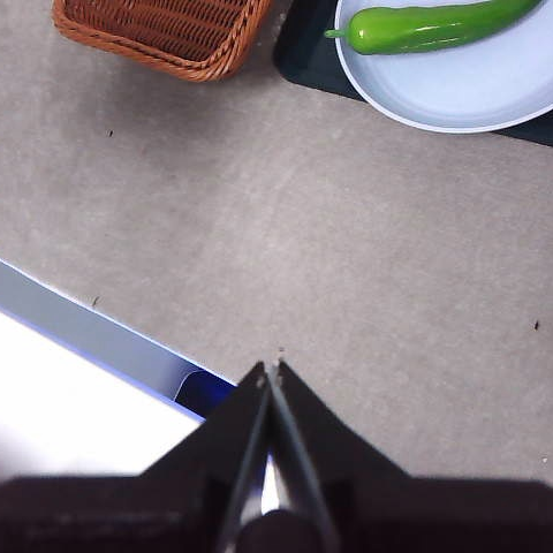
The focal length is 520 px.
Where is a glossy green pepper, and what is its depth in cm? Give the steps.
Pixel: (432, 25)
Endpoints: (325, 33), (514, 23)
Size in the image = √((514 - 325)² + (33 - 23)²) = 189 px
Real size ≈ 13.5 cm
Depth = focal length × real size / size in the image = 520 × 13.5 / 189 = 37.1 cm
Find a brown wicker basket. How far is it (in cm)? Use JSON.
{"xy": [163, 35], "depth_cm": 47.8}
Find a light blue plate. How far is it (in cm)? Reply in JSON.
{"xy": [493, 85], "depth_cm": 37.7}
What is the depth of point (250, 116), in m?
0.443
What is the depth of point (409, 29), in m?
0.371
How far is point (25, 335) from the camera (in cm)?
47.2
